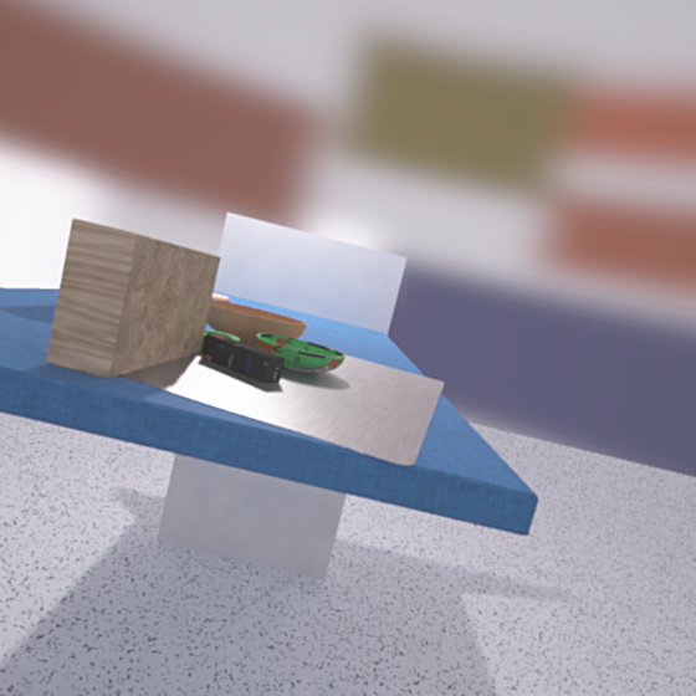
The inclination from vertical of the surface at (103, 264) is 0°.
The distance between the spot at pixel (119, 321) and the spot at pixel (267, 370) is 144 mm.
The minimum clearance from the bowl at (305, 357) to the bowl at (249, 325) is 9 mm.
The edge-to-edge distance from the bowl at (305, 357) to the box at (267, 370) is 40 mm.
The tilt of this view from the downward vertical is 84°.
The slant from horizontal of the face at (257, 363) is 90°.
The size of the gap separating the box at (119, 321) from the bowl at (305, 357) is 58 mm.
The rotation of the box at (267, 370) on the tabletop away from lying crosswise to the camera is 33°.
